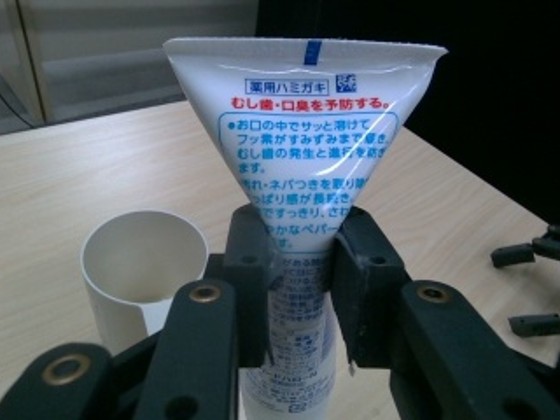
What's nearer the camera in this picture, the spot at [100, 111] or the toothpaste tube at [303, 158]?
toothpaste tube at [303, 158]
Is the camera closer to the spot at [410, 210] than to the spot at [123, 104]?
yes
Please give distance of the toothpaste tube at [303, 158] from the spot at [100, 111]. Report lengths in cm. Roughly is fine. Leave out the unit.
163
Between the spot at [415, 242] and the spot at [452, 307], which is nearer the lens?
spot at [452, 307]
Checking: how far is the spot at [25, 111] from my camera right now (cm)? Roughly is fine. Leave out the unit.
132
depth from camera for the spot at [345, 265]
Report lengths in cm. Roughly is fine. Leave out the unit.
9
